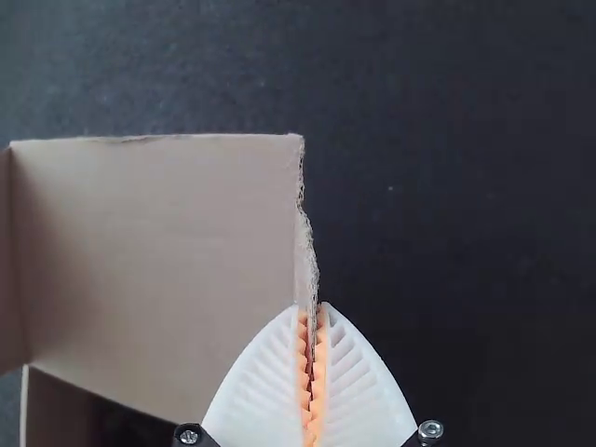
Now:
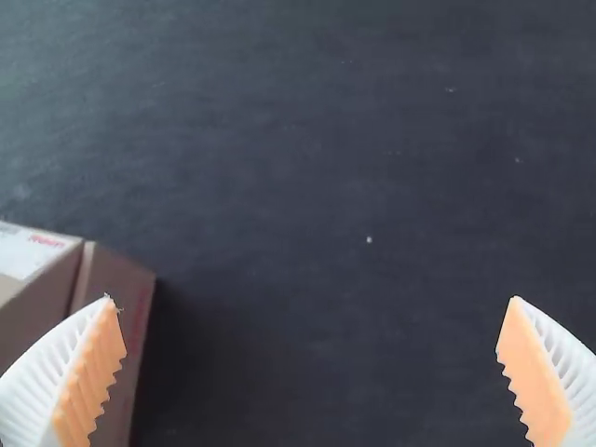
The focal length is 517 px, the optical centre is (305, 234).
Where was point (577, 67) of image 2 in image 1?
out of view
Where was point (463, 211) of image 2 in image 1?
out of view
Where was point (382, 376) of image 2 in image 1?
out of view
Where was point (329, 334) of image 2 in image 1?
out of view
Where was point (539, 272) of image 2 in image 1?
out of view
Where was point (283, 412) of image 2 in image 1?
out of view
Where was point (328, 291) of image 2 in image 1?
out of view
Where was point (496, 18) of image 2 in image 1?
out of view
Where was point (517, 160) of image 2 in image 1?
out of view
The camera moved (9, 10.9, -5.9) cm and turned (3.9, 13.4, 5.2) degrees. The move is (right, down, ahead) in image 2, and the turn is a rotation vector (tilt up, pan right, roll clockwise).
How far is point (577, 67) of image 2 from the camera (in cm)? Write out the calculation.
In image 1: out of view, so can't triangulate
Depth ≈ 33.8 cm
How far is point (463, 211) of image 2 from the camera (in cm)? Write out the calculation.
In image 1: out of view, so can't triangulate
Depth ≈ 31.4 cm
